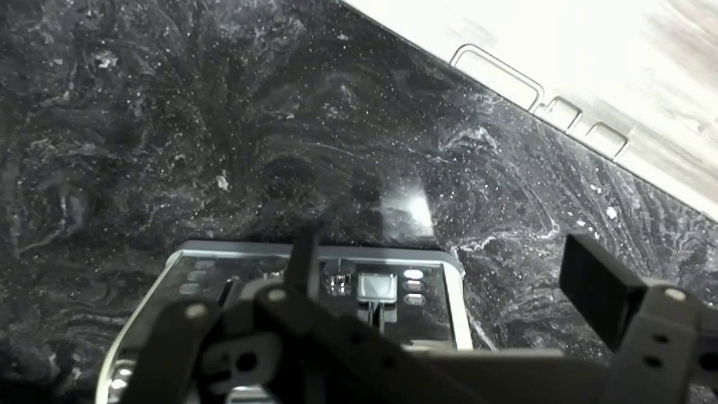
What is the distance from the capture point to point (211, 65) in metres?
0.359

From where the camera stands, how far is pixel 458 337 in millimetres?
350

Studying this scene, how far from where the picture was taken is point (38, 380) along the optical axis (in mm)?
522

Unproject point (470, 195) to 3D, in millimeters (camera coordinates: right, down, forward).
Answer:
(97, -6, 398)

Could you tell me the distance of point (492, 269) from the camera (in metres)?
0.430

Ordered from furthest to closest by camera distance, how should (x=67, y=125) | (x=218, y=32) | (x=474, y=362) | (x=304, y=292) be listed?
(x=67, y=125) > (x=218, y=32) > (x=304, y=292) > (x=474, y=362)

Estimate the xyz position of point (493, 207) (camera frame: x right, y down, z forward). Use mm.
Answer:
(118, 5, 402)

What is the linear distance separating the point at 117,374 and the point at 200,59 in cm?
23.8

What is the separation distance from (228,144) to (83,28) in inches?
5.49

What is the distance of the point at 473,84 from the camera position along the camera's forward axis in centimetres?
35.7

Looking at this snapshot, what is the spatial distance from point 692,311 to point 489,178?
0.937 ft

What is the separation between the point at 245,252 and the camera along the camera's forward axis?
403 millimetres

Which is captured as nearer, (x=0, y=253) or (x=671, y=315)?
(x=671, y=315)

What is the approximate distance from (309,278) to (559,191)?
32.7 centimetres

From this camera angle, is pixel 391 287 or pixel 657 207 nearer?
pixel 391 287

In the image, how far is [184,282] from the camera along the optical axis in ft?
1.185

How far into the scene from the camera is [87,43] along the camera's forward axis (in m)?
0.358

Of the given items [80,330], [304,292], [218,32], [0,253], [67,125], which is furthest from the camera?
[80,330]

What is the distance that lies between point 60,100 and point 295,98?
7.89 inches

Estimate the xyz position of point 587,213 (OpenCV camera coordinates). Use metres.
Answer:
(0.202, 0.010, 0.404)

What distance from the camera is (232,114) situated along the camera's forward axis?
37.5 cm

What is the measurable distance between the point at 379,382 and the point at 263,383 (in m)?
0.048

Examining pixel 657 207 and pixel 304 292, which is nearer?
pixel 304 292
